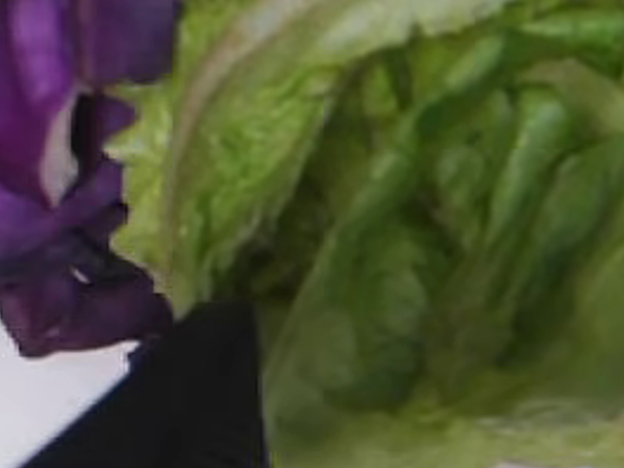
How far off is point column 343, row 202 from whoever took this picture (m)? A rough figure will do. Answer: It's about 0.16 m away.
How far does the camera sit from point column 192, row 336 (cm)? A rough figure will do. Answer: Estimated at 11 cm.
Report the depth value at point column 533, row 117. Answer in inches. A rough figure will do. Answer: That's 6 in.
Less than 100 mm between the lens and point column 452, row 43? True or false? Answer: false
